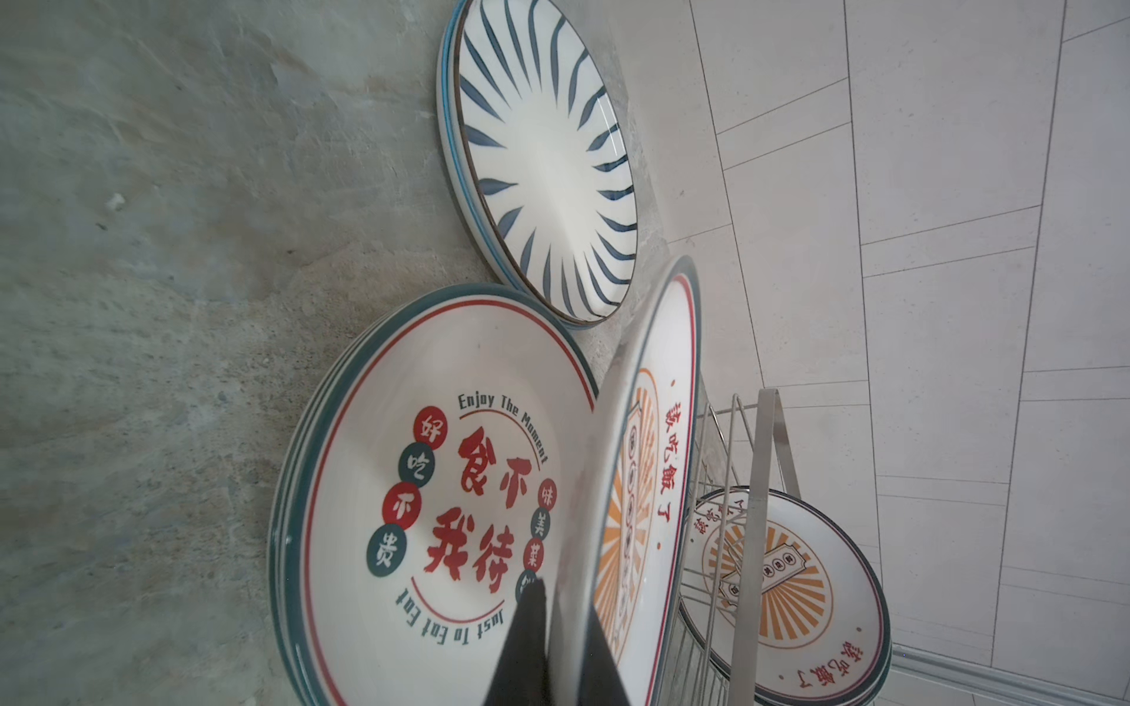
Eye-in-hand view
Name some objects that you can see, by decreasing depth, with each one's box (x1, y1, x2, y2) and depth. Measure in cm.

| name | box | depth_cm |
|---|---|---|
| white plate with red characters | [680, 487, 892, 706] | 34.1 |
| blue striped white plate | [437, 0, 637, 327] | 25.8 |
| white plate with red characters | [270, 285, 596, 705] | 17.0 |
| white plate with red characters | [549, 257, 701, 706] | 15.9 |

